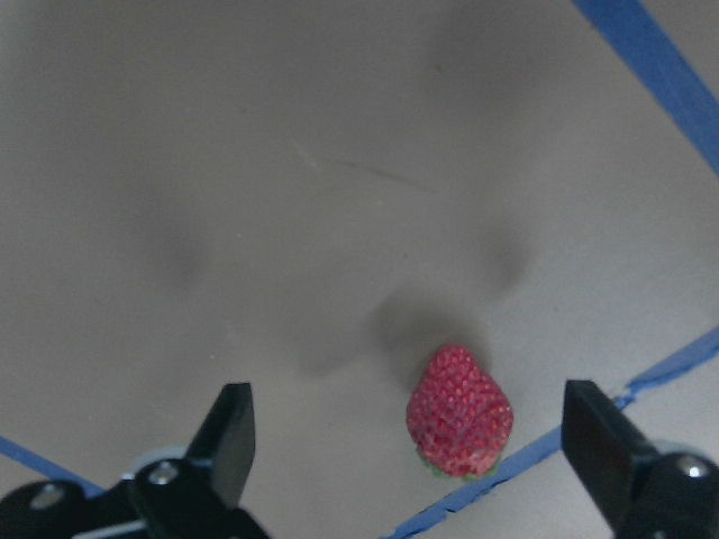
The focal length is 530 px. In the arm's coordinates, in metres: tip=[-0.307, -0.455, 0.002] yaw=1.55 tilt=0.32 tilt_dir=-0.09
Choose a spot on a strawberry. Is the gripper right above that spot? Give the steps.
Strawberry: pixel (461, 418)
Going straight down, the gripper lands at: (406, 393)
Offset right in the image ≈ 0.016 m
Offset up in the image ≈ 0.000 m
Image right, in the arm's axes = (cos(yaw), sin(yaw)) = (cos(1.55), sin(1.55)) = (0.021, 1.000)
Image up, in the arm's axes = (-sin(yaw), cos(yaw)) = (-1.000, 0.021)
Move = offset right × image right + offset up × image up = 0.016 × (0.021, 1.000) + 0.000 × (-1.000, 0.021) = (0.000, 0.016) m
New position = tip + move = (-0.307, -0.455) + (0.000, 0.016) = (-0.307, -0.439) m
Length of the move = √(0.000² + 0.016²) = 0.016 m
Lined up (within 0.02 m)? 0.016 < 0.02, so yes
